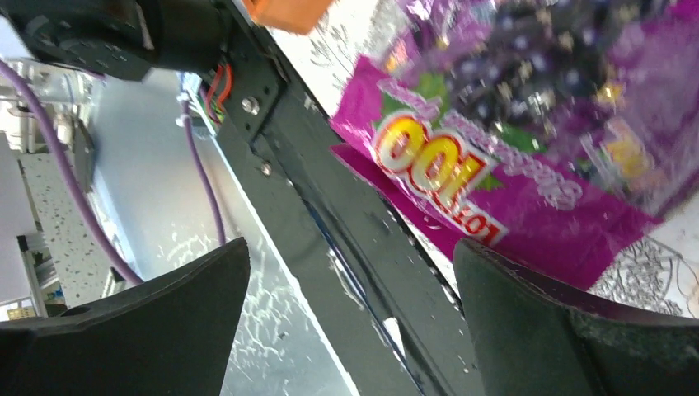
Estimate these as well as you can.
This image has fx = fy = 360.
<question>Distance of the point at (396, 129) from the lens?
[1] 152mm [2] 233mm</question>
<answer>[1] 152mm</answer>
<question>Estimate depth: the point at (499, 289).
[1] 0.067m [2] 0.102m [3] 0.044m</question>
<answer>[2] 0.102m</answer>
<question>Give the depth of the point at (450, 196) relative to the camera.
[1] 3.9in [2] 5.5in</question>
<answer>[2] 5.5in</answer>
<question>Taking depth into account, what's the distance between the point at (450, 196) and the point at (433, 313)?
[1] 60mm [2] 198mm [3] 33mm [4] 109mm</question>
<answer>[4] 109mm</answer>
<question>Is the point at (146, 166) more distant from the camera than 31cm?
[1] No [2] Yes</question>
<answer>[2] Yes</answer>
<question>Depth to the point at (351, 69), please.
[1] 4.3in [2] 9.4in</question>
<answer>[2] 9.4in</answer>
